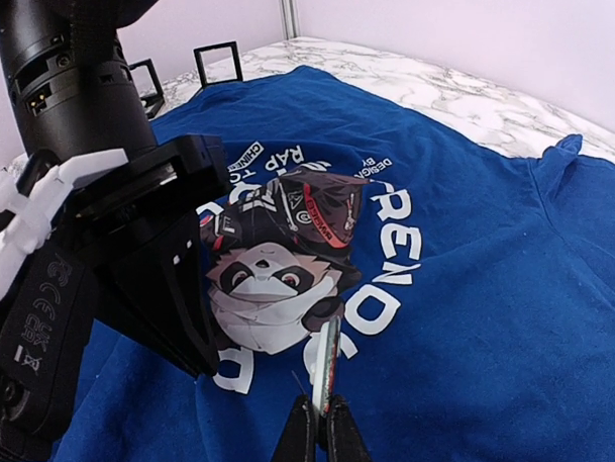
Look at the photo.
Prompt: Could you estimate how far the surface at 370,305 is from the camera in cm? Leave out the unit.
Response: 19

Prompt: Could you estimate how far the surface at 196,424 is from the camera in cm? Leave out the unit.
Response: 15

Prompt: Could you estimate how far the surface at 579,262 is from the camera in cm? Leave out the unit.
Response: 19

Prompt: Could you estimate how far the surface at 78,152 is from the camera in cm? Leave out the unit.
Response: 10

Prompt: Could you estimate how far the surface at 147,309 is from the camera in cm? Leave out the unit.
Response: 12

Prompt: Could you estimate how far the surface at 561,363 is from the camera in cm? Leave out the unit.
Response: 14

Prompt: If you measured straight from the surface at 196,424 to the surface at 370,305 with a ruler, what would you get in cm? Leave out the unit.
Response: 11

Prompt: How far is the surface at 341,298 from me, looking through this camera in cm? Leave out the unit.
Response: 20

